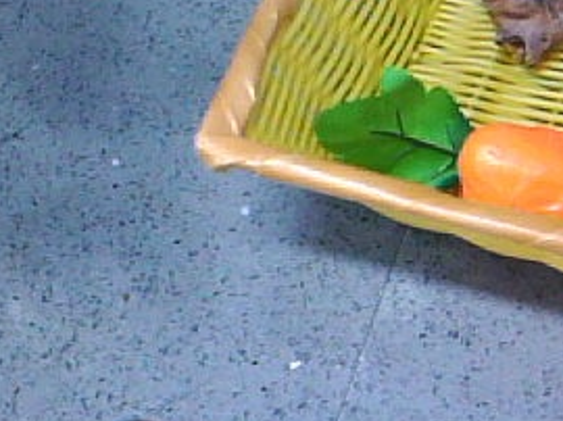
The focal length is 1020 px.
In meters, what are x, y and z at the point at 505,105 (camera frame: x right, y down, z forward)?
(0.087, -0.041, 0.392)

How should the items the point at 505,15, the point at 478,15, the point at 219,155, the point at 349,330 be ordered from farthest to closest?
the point at 478,15 → the point at 505,15 → the point at 349,330 → the point at 219,155

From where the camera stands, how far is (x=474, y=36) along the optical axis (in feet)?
1.354

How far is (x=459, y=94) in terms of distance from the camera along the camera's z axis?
0.398 metres

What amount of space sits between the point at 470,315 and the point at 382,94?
0.085 metres

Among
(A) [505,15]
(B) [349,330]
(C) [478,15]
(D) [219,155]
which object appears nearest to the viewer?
(D) [219,155]

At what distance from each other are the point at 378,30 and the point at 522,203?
0.105 meters

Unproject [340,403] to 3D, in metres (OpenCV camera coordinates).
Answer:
(0.020, 0.065, 0.347)

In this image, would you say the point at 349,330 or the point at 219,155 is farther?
the point at 349,330

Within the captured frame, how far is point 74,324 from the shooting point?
0.376m

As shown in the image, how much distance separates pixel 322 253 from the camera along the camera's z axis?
1.244 ft

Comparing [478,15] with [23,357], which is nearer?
[23,357]

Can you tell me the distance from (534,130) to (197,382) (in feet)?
0.474

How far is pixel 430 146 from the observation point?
34.8 cm

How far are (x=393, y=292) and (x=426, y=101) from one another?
0.234ft

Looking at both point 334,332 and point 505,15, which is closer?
point 334,332

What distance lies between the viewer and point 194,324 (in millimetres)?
370

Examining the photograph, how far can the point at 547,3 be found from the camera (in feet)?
1.264

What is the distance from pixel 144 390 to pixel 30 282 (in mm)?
65

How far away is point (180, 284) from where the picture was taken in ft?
1.246

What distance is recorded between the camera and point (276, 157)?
1.031 feet

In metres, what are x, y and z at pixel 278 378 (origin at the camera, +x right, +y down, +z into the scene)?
(-0.001, 0.058, 0.355)

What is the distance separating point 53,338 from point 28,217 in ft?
0.179
